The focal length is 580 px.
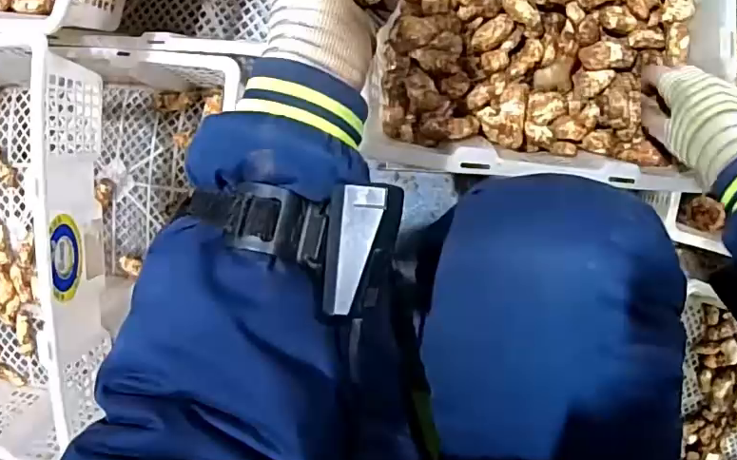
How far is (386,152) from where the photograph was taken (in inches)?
19.75

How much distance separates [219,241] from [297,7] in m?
0.136

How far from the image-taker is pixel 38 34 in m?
0.485

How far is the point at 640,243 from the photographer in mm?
315

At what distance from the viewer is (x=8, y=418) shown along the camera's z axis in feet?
2.067

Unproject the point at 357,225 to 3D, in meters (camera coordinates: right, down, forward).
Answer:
(-0.006, -0.002, 0.289)

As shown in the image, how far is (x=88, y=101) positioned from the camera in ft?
2.023

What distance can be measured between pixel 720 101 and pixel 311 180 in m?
0.342

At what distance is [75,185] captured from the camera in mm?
608

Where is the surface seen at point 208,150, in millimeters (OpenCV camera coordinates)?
(-85, -42, 298)

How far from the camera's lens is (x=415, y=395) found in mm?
437

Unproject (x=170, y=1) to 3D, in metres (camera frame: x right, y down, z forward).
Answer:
(-0.302, -0.339, 0.790)

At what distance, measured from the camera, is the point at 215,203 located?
302mm

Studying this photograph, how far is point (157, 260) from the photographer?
0.292 metres

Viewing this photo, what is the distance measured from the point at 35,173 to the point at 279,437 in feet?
1.268
